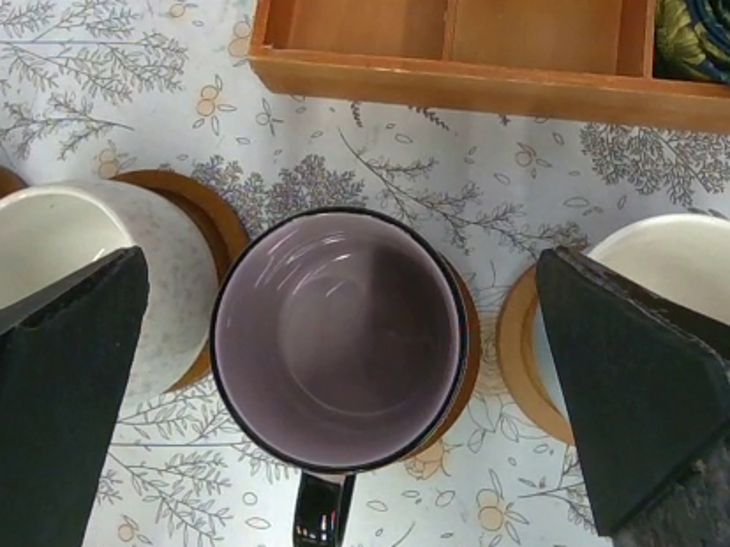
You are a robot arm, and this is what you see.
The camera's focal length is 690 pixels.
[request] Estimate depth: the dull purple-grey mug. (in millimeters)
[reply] 313
